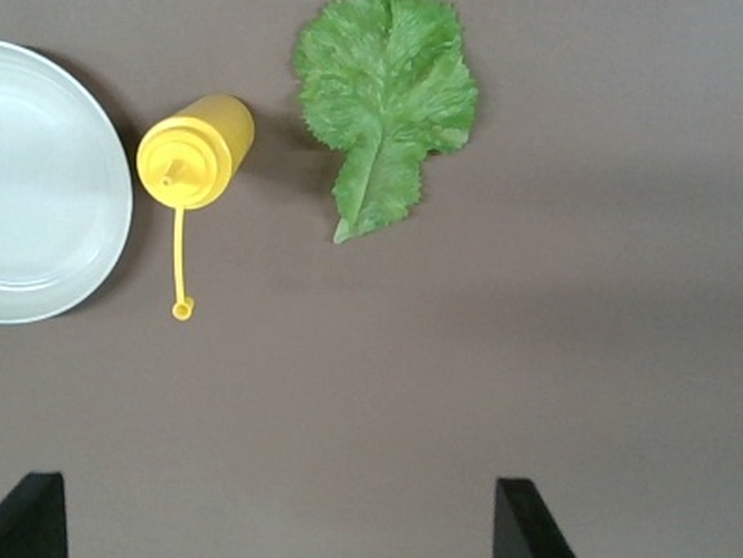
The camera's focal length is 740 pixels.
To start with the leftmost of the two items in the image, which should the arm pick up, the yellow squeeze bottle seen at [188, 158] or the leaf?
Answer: The yellow squeeze bottle
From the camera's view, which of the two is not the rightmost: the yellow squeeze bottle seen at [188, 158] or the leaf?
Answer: The yellow squeeze bottle
